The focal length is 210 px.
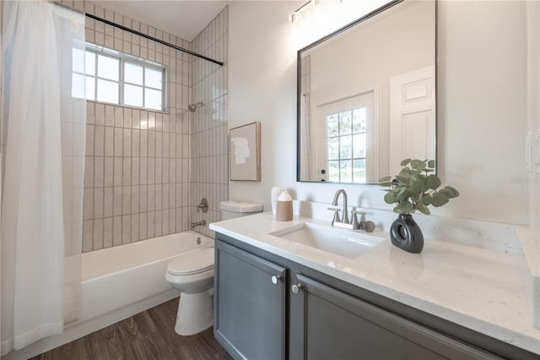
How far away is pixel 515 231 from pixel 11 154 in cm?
236

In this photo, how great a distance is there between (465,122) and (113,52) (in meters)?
2.98

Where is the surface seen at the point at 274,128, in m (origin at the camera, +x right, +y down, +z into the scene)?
(0.04, -0.39, 1.63)

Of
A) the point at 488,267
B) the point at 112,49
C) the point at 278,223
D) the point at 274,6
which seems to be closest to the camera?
the point at 488,267

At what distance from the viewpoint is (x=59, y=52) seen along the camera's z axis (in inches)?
54.5

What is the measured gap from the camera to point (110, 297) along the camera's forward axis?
1.59 meters

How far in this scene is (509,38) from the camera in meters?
0.78

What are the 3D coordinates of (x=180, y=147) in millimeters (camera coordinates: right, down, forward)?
(-1105, -403, 2619)

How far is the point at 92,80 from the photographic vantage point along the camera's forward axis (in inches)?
82.7

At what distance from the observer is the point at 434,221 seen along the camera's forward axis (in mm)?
904

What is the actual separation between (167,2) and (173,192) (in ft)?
6.34

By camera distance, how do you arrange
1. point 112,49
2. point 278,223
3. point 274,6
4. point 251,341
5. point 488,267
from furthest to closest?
point 112,49
point 274,6
point 278,223
point 251,341
point 488,267

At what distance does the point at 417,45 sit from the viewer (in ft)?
3.19

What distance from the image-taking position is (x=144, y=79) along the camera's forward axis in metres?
2.43

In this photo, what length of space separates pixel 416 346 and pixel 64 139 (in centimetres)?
204

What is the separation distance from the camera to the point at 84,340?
4.83ft

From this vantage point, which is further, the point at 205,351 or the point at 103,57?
the point at 103,57

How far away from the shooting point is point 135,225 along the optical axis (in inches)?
90.4

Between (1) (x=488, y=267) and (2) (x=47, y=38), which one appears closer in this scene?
(1) (x=488, y=267)

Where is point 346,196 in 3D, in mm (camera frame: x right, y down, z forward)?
(410, 88, 1133)

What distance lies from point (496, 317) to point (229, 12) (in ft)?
8.61

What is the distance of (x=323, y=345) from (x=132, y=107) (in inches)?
104

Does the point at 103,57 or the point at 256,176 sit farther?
the point at 103,57
